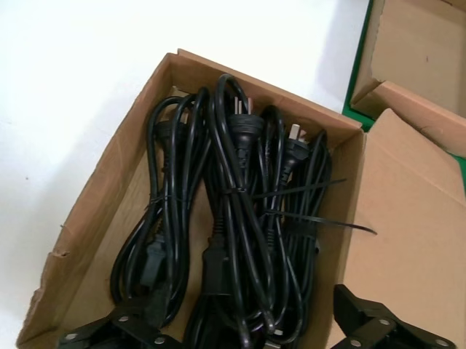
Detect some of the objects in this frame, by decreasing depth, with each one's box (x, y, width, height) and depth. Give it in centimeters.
brown cardboard box: [351, 0, 115, 118], 37.4 cm
brown cardboard box: [17, 50, 449, 299], 27.4 cm
black power cable: [284, 132, 47, 202], 23.9 cm
black power cable: [111, 88, 99, 239], 21.8 cm

